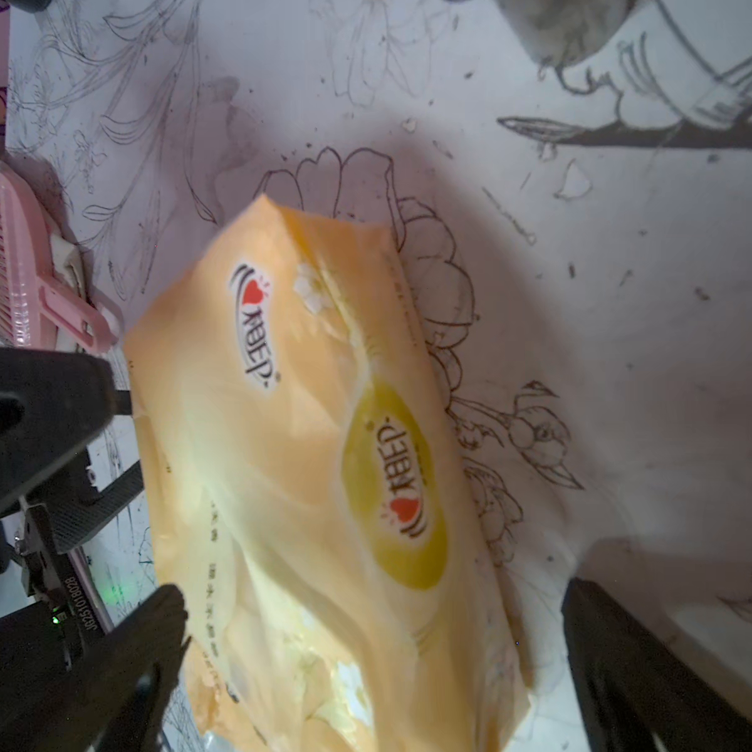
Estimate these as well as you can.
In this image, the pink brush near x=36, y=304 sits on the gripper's left.
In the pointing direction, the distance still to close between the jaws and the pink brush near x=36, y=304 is 8 inches.
